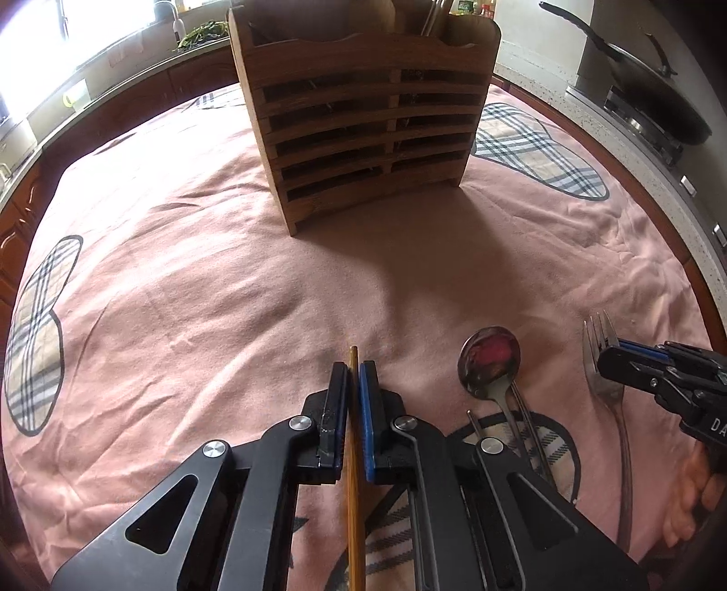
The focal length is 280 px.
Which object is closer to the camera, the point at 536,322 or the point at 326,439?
the point at 326,439

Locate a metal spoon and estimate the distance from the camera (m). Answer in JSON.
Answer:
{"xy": [490, 359], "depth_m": 0.113}

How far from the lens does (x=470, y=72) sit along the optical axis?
0.374ft

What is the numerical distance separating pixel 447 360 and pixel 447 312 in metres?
0.03

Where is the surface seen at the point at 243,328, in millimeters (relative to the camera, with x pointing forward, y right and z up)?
(140, -56, -16)

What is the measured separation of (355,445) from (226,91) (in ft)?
1.69

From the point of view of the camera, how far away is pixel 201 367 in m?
0.13

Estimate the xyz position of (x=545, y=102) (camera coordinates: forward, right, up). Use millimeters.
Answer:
(309, 342, 342)

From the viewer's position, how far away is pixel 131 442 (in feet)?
0.33

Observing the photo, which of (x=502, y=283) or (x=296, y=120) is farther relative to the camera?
(x=502, y=283)

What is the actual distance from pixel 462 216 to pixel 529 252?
0.181ft

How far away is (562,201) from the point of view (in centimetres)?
19.6

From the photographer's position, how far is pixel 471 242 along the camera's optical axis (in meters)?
0.17

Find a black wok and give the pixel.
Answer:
(654, 86)

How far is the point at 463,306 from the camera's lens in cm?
14.6

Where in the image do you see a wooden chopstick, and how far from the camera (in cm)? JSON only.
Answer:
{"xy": [355, 478], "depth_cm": 10.3}

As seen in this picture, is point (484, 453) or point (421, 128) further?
point (421, 128)

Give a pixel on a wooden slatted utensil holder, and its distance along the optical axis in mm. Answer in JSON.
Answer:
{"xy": [364, 108], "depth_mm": 120}

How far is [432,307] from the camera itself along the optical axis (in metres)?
0.14

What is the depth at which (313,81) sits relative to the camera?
0.10m

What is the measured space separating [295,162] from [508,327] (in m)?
0.14

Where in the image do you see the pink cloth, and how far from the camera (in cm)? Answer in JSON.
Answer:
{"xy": [182, 272], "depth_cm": 15.7}
